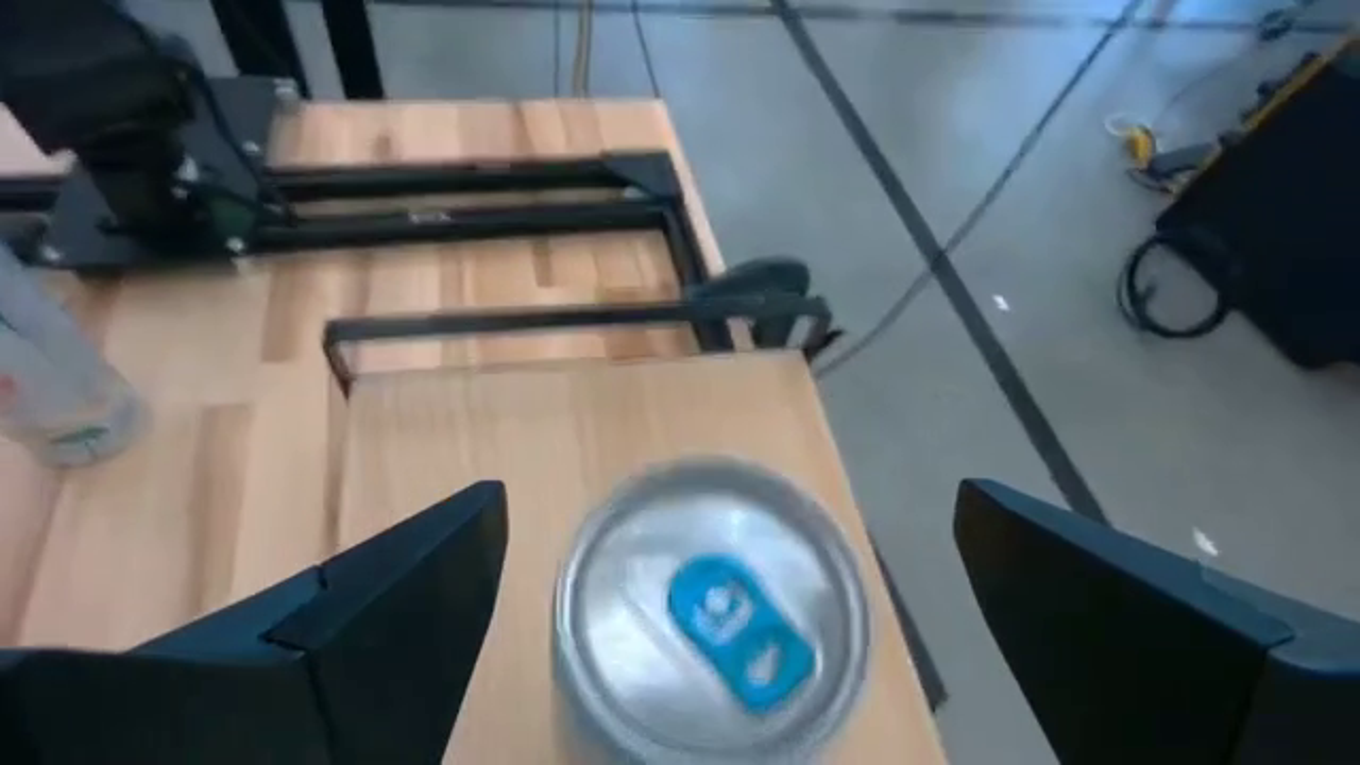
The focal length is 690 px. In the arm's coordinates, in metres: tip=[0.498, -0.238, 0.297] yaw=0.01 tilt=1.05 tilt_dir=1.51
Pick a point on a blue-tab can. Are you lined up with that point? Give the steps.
Blue-tab can: pixel (710, 615)
Going straight down, the gripper lands at: (721, 545)
Offset right in the picture ≈ -0.003 m
Offset up in the picture ≈ -0.013 m
Picture right, in the arm's axes = (cos(yaw), sin(yaw)) = (cos(0.01), sin(0.01)) = (1.000, 0.010)
Picture up, in the arm's axes = (-sin(yaw), cos(yaw)) = (-0.010, 1.000)
Move = offset right · picture right + offset up · picture up = -0.003 · (1.000, 0.010) + (-0.013) · (-0.010, 1.000) = (-0.003, -0.013) m
Target = tip + move = (0.498, -0.238) + (-0.003, -0.013) = (0.495, -0.251) m
Distance to move = √((-0.003)² + (-0.013)²) = 0.013 m
Lined up (within 0.02 m)? 0.013 < 0.02, so yes
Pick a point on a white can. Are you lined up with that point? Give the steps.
White can: pixel (73, 413)
Going straight down, the gripper lands at: (721, 545)
Offset right in the picture ≈ -0.299 m
Offset up in the picture ≈ 0.161 m
Picture right, in the arm's axes = (cos(yaw), sin(yaw)) = (cos(0.01), sin(0.01)) = (1.000, 0.010)
Picture up, in the arm's axes = (-sin(yaw), cos(yaw)) = (-0.010, 1.000)
Move = offset right · picture right + offset up · picture up = -0.299 · (1.000, 0.010) + 0.161 · (-0.010, 1.000) = (-0.301, 0.158) m
Target = tip + move = (0.498, -0.238) + (-0.301, 0.158) = (0.197, -0.080) m
Distance to move = √((-0.301)² + 0.158²) = 0.340 m
Lined up (within 0.02 m)? 0.340 ≥ 0.02, so no
